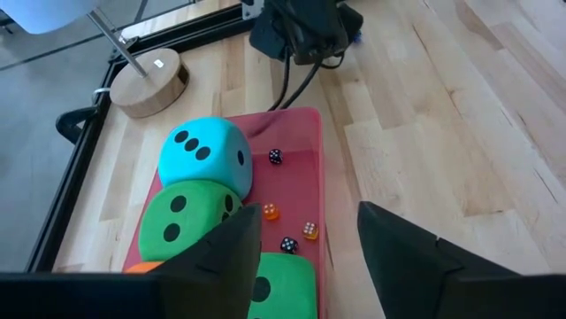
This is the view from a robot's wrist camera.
Of the two ends of the x-interval covering the teal die located at column 205, row 151 and the orange die located at column 311, row 229, which, right or left, is set by the orange die located at column 311, row 229?
=> right
Moving leftward in the image from the orange die located at column 311, row 229, is the gripper heading toward or away from the teal die located at column 205, row 151?
=> toward
As the wrist camera sees it, which direction, right or left, takes the gripper away from contact with the green die located at column 191, row 206?
=> right
